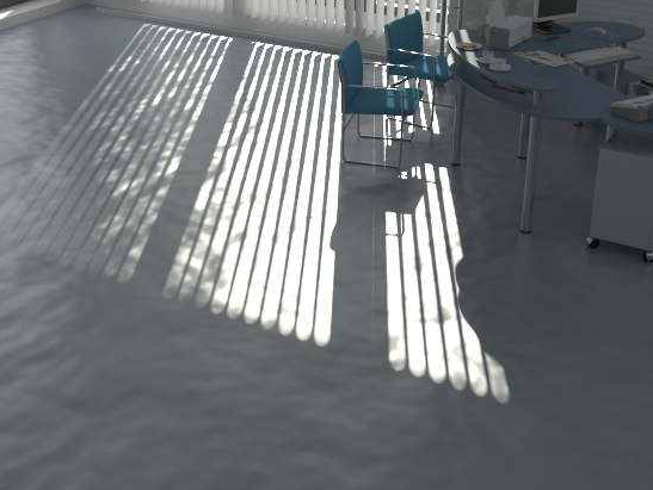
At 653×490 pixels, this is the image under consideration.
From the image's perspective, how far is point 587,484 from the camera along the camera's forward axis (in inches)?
165

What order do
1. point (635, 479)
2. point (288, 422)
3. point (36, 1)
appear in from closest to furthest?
point (635, 479) → point (288, 422) → point (36, 1)

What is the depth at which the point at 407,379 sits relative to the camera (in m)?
4.81

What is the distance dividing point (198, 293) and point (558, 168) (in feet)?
9.20

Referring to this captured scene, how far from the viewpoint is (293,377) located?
4813mm

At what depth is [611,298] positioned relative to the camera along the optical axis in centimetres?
550

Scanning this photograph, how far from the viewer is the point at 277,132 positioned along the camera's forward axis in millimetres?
7574

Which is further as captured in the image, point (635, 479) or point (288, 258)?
point (288, 258)

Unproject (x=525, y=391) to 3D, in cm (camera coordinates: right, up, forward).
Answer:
(88, -64, 475)

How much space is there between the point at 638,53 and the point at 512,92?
99.0 inches

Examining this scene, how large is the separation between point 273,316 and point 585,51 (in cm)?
310

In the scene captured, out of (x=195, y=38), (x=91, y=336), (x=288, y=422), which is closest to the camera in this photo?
(x=288, y=422)

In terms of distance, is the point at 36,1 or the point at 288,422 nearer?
the point at 288,422

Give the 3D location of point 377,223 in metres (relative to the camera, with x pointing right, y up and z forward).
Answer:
(0.30, 0.13, 6.25)

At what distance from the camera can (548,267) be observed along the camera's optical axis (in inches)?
228

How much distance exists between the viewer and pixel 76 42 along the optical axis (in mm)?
9601

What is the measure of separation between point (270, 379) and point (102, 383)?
0.75m

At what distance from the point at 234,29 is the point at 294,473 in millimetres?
6606

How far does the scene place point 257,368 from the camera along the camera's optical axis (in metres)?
4.87

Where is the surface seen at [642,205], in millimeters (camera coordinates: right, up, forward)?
(1706, 215, 5748)

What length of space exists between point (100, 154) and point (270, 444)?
339 cm

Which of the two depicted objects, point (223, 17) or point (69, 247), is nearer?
point (69, 247)

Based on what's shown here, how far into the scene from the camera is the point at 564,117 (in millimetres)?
5727
